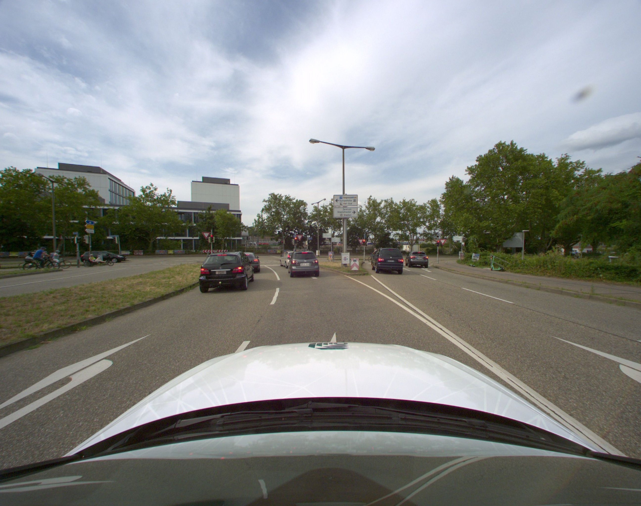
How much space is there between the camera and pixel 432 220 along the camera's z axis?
65.0 meters

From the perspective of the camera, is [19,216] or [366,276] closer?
[366,276]

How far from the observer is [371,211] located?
62.6 m

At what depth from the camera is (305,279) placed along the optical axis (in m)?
13.2

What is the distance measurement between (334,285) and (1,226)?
5265 centimetres

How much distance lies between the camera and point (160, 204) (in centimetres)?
4186

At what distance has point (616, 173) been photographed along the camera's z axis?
8588 mm

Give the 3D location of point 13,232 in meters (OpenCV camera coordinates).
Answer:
(-45.60, -2.82, 35.12)

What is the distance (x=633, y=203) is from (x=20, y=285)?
1037 inches

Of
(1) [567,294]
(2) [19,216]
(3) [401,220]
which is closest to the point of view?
(1) [567,294]

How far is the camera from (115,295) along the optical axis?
7946 millimetres

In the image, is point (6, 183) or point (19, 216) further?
point (19, 216)

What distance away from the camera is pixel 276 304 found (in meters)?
7.08

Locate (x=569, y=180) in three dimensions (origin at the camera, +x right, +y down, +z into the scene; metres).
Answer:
(43.71, -12.53, 42.94)

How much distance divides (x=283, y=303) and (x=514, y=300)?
732 cm

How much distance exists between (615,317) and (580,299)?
120 inches

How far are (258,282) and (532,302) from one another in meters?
10.9

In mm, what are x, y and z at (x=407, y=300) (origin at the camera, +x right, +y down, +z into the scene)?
(2590, 1508, 7570)

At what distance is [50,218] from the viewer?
118 ft

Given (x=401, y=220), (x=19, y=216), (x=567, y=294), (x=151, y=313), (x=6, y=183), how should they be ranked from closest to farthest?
(x=151, y=313) < (x=567, y=294) < (x=6, y=183) < (x=19, y=216) < (x=401, y=220)

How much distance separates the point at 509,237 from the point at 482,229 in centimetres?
454

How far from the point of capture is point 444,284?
11.4 metres
